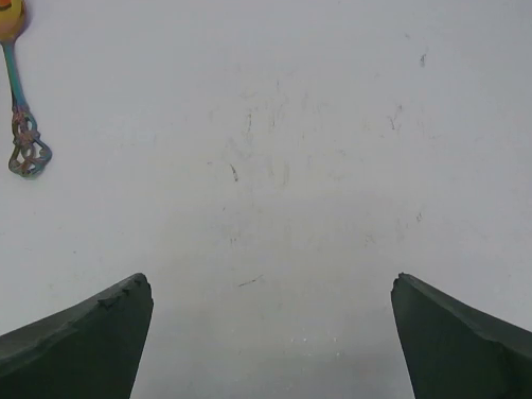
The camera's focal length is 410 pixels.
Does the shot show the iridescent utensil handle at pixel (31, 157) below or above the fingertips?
above
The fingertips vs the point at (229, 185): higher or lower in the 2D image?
lower
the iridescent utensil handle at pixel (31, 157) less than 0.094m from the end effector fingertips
no
